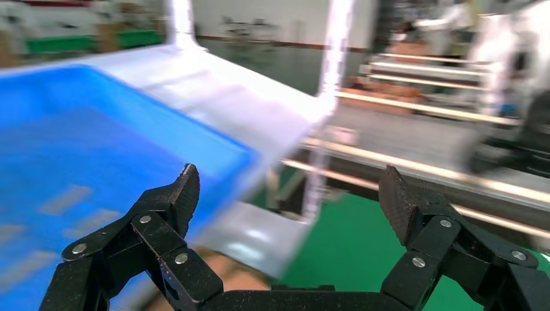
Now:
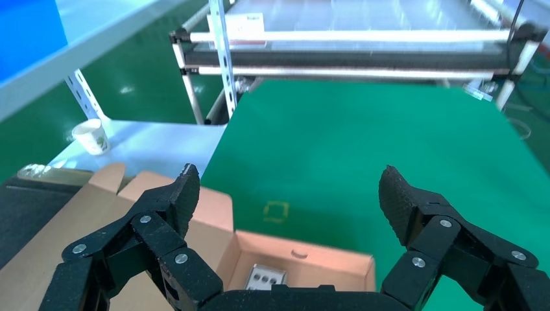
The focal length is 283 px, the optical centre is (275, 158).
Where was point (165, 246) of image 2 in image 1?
on the gripper
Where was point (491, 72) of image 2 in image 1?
out of view
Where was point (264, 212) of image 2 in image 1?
out of view
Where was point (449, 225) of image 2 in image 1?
on the gripper
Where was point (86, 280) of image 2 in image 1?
on the gripper
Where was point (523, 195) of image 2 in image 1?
out of view
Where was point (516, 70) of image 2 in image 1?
out of view
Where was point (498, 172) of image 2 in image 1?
out of view
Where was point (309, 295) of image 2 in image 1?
on the gripper
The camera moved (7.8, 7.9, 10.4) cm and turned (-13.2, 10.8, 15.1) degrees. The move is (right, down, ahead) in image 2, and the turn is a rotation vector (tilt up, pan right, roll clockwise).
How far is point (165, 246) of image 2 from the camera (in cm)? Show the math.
Match in image 1: it moves with the camera, so can't triangulate
Depth by eye ~ 9.4 cm
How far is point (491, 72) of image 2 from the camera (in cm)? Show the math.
Match in image 1: out of view, so can't triangulate
Depth by eye ~ 79.3 cm
